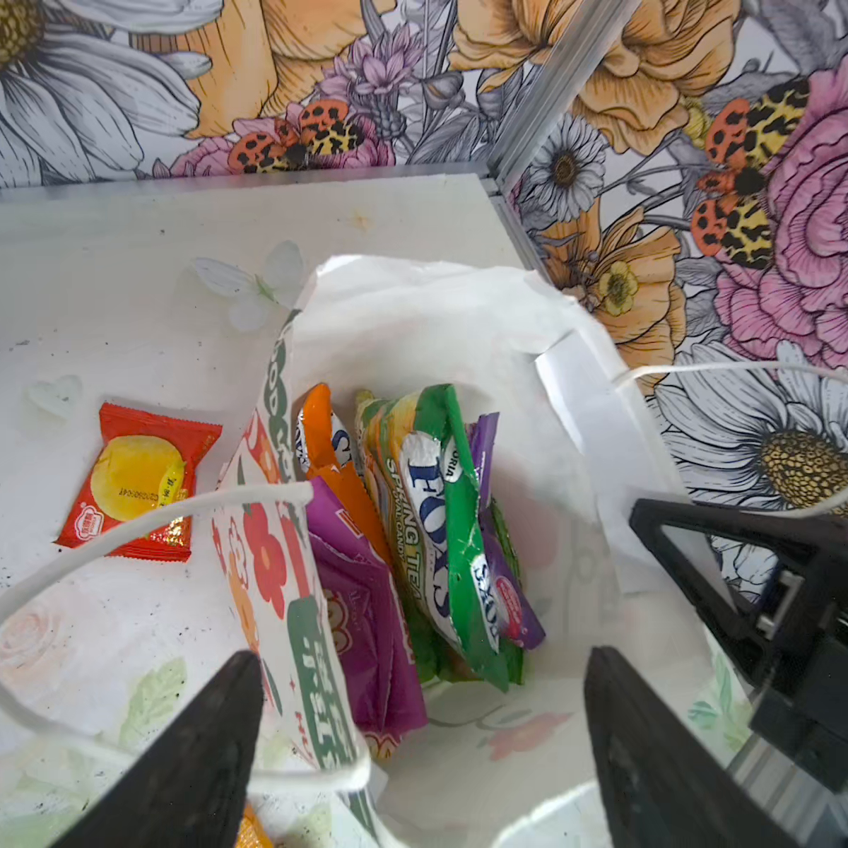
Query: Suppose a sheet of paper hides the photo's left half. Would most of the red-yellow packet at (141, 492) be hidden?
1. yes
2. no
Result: 1
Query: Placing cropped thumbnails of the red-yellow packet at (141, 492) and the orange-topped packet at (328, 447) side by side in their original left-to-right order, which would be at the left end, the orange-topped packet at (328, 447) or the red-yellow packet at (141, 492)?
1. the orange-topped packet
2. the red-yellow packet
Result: 2
